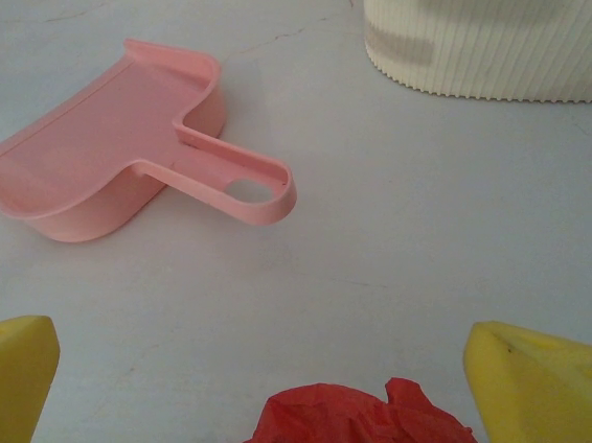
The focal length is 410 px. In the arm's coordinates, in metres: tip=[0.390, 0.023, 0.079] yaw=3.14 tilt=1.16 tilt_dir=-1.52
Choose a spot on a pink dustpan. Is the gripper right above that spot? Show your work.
Pink dustpan: at (72, 176)
Going straight down, the gripper lands at: (280, 391)
Error right in the picture ≈ -0.116 m
Error up in the picture ≈ 0.121 m
Picture right, in the arm's axes = (cos(yaw), sin(yaw)) = (cos(3.14), sin(3.14)) = (-1.000, 0.002)
Picture up, in the arm's axes = (-sin(yaw), cos(yaw)) = (-0.002, -1.000)
Move = error right × picture right + error up × picture up = -0.116 × (-1.000, 0.002) + 0.121 × (-0.002, -1.000) = (0.116, -0.121) m
Target = tip + move = (0.390, 0.023) + (0.116, -0.121) = (0.506, -0.098) m
Length of the move = √(0.116² + (-0.121)²) = 0.168 m
Lined up (within 0.02 m)? 0.168 ≥ 0.02, so no
